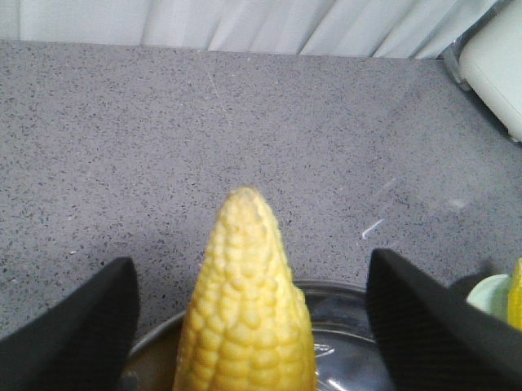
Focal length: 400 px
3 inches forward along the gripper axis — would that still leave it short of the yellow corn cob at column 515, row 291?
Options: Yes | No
Yes
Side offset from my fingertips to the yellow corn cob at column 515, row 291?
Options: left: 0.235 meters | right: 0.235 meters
right: 0.235 meters
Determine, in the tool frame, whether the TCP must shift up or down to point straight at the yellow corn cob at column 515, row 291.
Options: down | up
down
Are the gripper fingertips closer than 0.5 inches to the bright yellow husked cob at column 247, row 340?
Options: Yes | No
No
